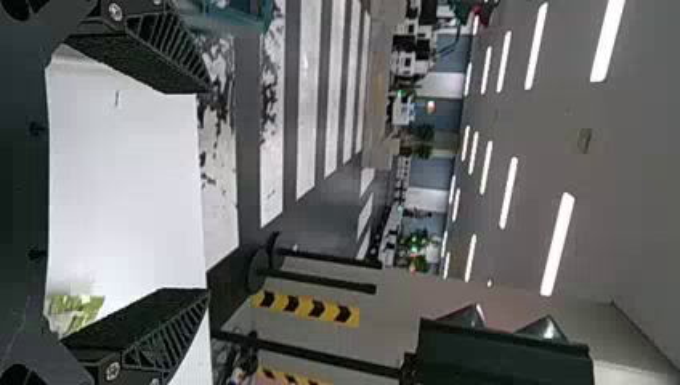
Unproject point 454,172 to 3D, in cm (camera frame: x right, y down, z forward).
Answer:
(422.1, -68.1, 1282.6)

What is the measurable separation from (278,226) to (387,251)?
7.315m

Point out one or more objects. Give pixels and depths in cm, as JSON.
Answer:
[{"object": "green bag", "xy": [72, 312], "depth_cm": 34.9}]

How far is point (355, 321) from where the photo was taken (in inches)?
94.07

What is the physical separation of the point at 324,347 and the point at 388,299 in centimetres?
58.9

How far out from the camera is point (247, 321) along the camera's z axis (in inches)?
99.57

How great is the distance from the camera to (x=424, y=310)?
251.8cm

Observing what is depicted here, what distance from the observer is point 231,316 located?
2.267m

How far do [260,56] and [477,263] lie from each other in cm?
707.4

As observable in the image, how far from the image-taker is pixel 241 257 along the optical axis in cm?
232.2

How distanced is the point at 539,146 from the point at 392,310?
3.633 m

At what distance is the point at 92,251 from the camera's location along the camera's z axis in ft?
1.217

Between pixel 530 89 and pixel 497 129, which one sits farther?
pixel 497 129

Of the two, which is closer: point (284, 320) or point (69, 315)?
point (69, 315)

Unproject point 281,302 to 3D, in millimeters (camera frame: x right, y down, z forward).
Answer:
(-425, 809, 2517)

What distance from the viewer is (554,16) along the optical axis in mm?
4875

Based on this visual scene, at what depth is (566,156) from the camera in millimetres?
3866

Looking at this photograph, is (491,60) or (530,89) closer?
(530,89)
